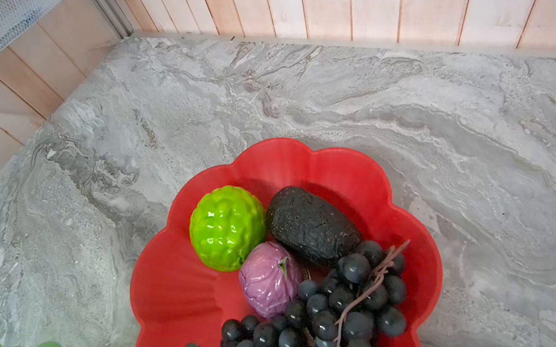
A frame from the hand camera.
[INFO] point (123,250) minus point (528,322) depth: 5.4 inches
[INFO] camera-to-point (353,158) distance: 10.7 inches
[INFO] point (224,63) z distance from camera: 20.0 inches
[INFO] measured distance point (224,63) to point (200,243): 13.5 inches
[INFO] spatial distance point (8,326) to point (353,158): 17.2 inches
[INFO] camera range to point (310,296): 8.5 inches
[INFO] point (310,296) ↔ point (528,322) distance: 6.2 inches
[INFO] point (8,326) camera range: 13.3 inches
